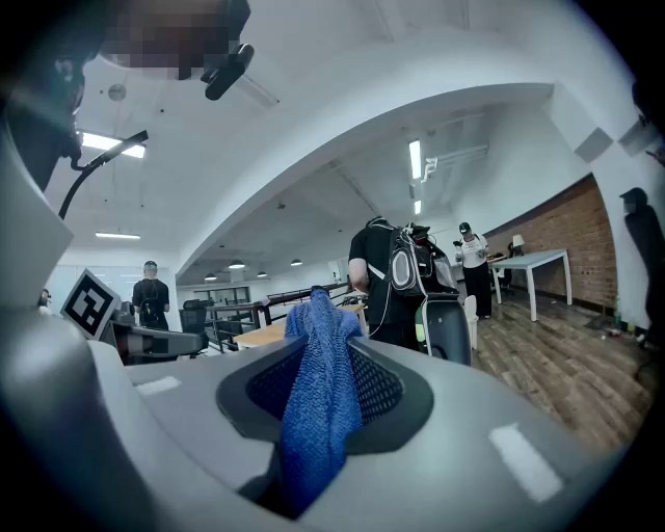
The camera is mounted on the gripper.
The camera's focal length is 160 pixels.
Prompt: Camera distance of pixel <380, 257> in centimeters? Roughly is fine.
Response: 83 cm

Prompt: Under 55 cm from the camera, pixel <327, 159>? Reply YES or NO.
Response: NO

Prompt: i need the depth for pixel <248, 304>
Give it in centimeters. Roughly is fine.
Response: 159 cm

